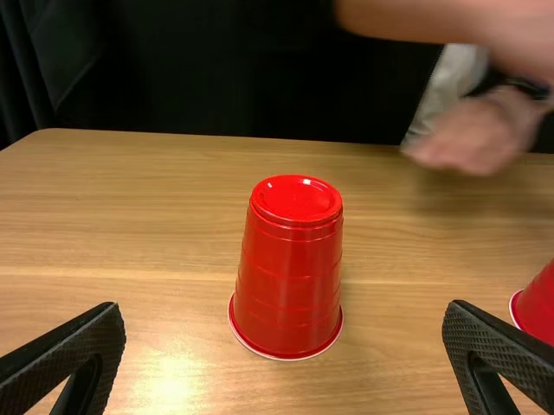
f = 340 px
1. How wide does the red cup at (x=286, y=313) measure, in m? A rough figure will do.
0.07 meters
2. How far is the red cup at (x=286, y=313) from me, looking through this camera, in m? A rough figure will do.
0.23 meters
3. How much length does the red cup at (x=286, y=313) have, in m? A rough figure will do.
0.14 meters
